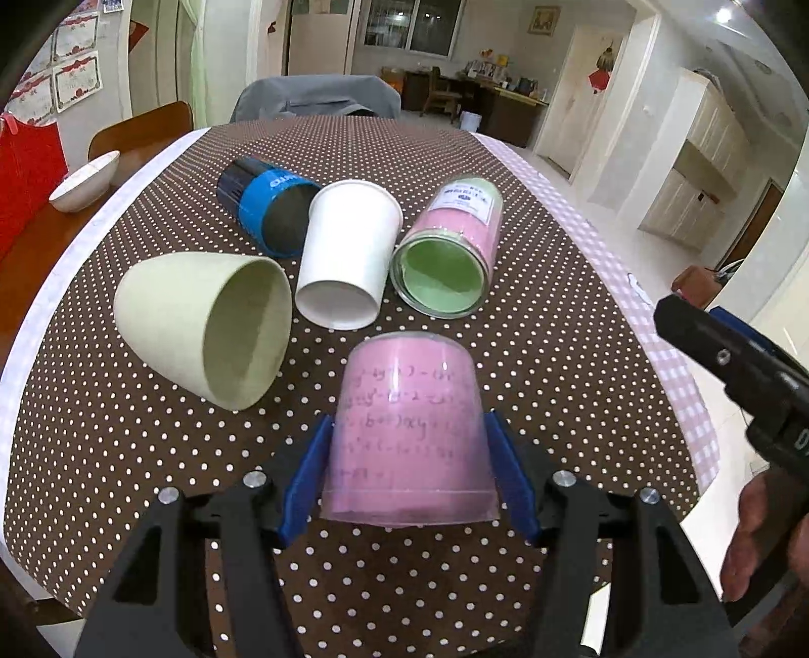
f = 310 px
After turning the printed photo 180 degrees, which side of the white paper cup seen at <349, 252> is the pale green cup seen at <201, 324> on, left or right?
Right.
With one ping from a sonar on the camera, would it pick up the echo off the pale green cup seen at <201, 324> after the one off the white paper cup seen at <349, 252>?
No.
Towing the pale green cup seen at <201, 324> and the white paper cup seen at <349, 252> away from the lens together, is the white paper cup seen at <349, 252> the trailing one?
No.
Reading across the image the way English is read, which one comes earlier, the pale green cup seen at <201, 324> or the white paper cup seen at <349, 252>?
The pale green cup.
